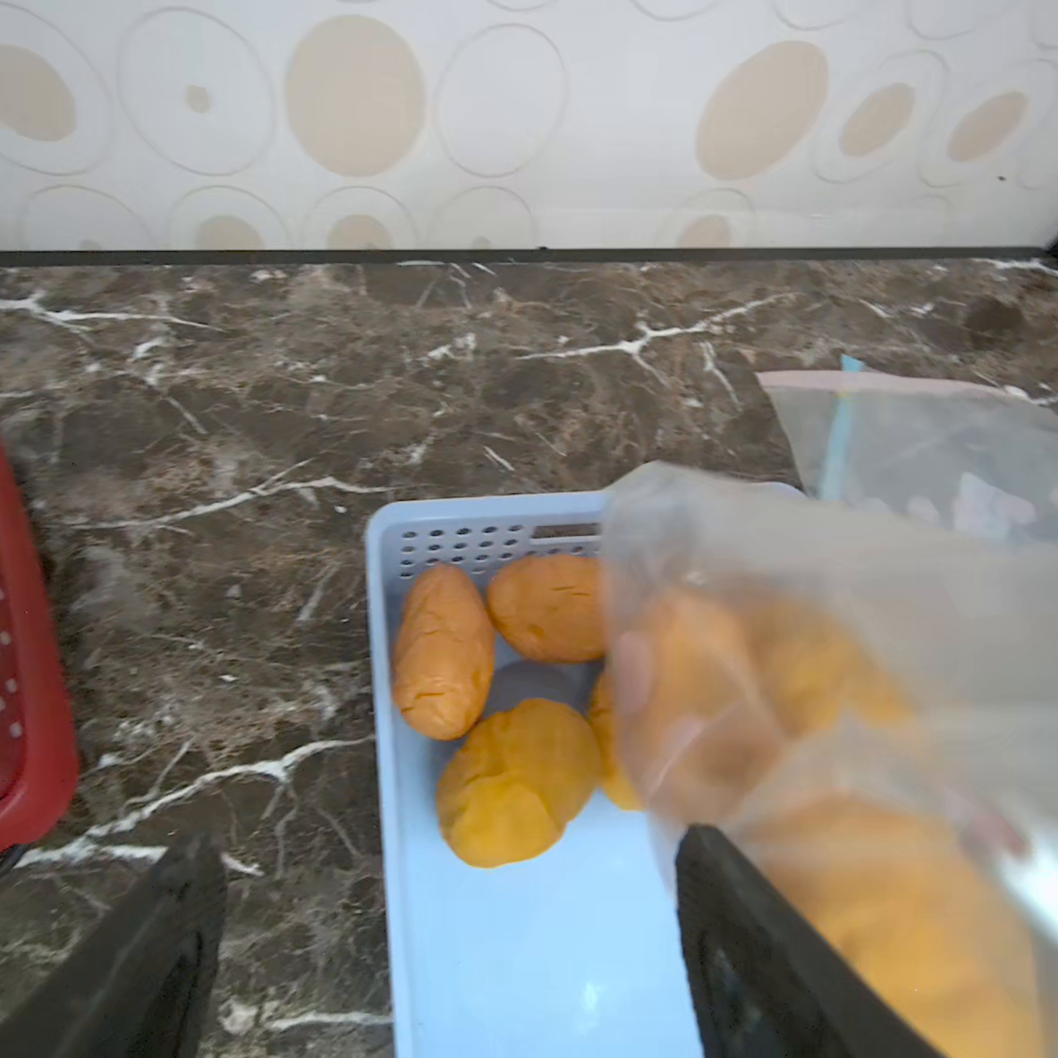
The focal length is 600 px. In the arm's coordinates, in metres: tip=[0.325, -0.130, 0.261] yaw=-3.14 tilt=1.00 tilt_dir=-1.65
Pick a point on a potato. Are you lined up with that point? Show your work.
Potato: pixel (443, 649)
Spot straight below the gripper: (402, 878)
Error right in the picture ≈ 0.018 m
Error up in the picture ≈ 0.096 m
Picture right, in the arm's axes = (cos(yaw), sin(yaw)) = (cos(-3.14), sin(-3.14)) = (-1.000, -0.002)
Picture up, in the arm's axes = (-sin(yaw), cos(yaw)) = (0.002, -1.000)
Move = error right * picture right + error up * picture up = 0.018 * (-1.000, -0.002) + 0.096 * (0.002, -1.000) = (-0.018, -0.096) m
Target = tip + move = (0.325, -0.130) + (-0.018, -0.096) = (0.307, -0.226) m
Distance to move = sqrt((-0.018)^2 + (-0.096)^2) = 0.098 m
Lined up (within 0.02 m)? 0.098 >= 0.02, so no
